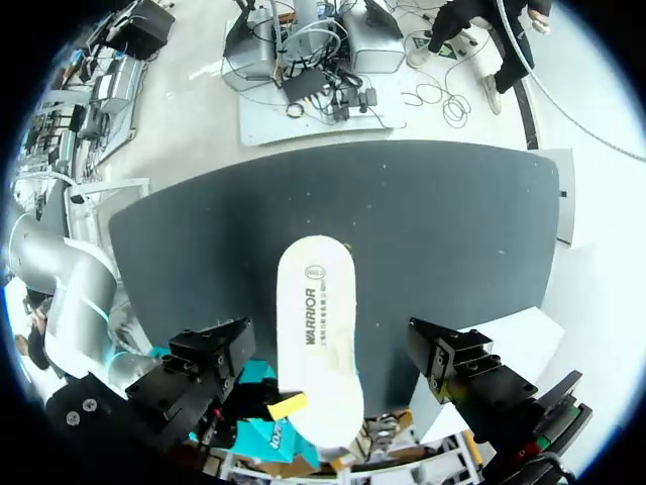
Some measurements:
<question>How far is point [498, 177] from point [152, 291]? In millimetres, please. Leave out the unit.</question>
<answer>786</answer>
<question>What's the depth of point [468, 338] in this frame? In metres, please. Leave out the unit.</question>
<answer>0.063</answer>
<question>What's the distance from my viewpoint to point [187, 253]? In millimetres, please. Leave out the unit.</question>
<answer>346</answer>
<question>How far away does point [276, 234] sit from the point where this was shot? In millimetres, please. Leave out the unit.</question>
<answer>334</answer>
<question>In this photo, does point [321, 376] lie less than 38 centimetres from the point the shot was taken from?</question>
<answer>Yes</answer>
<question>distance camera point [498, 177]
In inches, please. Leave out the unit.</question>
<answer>11.6</answer>
